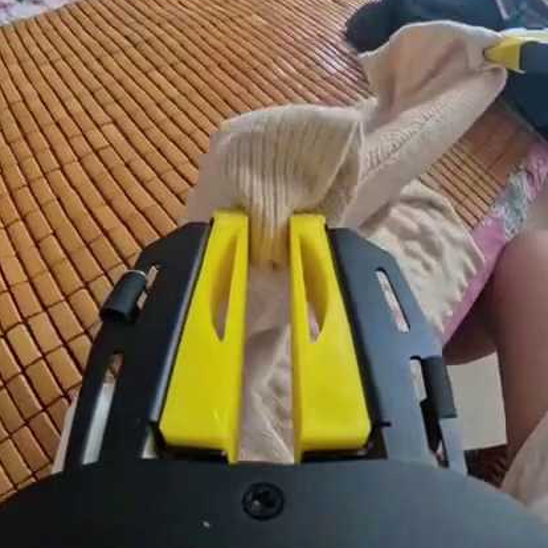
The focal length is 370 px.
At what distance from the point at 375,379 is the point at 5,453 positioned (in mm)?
381

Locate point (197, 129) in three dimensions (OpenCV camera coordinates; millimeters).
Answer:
(-113, -209, 508)

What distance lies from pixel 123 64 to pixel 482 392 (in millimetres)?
1265

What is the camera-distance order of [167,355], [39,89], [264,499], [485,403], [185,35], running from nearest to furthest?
1. [264,499]
2. [167,355]
3. [39,89]
4. [185,35]
5. [485,403]

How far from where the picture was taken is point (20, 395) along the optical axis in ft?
1.012

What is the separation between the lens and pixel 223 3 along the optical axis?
684 millimetres

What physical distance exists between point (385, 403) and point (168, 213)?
1.313ft

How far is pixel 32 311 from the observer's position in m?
0.342

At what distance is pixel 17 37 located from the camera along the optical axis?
0.514 m

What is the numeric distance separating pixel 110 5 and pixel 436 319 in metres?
0.844

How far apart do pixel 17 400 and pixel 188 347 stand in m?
0.341

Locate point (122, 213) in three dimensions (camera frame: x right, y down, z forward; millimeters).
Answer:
(-181, -67, 418)

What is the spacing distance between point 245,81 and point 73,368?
1.671 feet

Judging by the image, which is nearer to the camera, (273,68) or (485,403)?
(273,68)

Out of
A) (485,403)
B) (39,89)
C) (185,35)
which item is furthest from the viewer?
(485,403)

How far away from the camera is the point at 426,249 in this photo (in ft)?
1.588

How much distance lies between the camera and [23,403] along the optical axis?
307 millimetres

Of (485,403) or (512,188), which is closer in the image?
(512,188)

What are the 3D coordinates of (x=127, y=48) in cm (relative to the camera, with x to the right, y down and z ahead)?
(-26.7, -39.3, 55.3)

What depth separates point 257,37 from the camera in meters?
0.646

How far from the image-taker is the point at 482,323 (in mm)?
570

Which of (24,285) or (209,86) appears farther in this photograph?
(209,86)

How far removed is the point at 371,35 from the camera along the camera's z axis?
0.686 m
